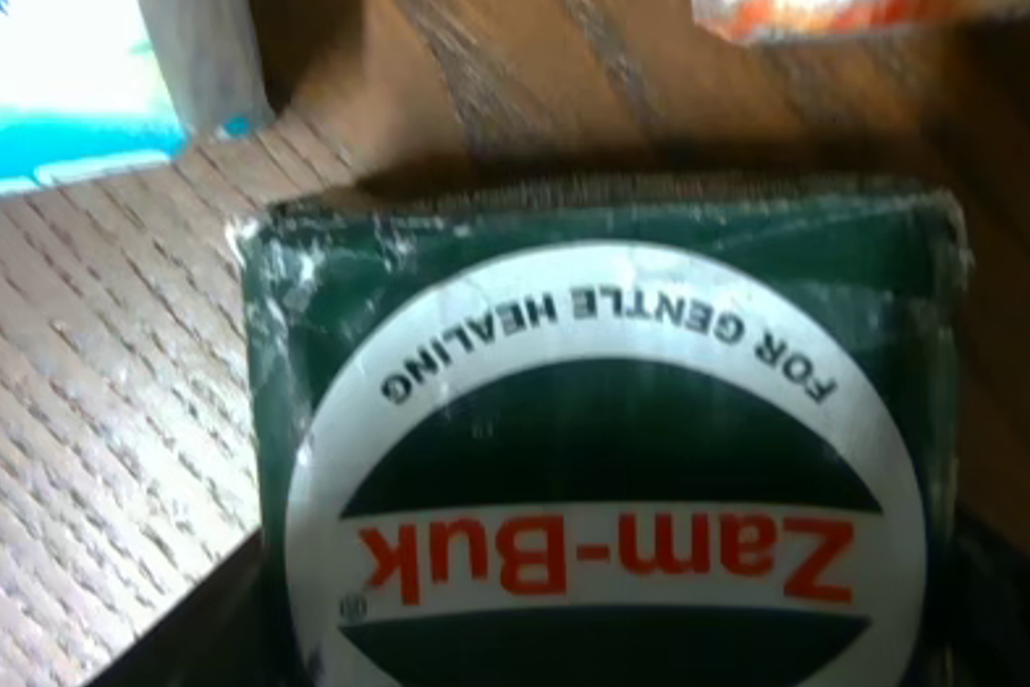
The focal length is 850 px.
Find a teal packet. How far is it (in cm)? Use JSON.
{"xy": [604, 378], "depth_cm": 6.7}
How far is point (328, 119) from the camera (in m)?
0.094
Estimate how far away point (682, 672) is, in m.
0.068
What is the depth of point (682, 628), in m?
0.068
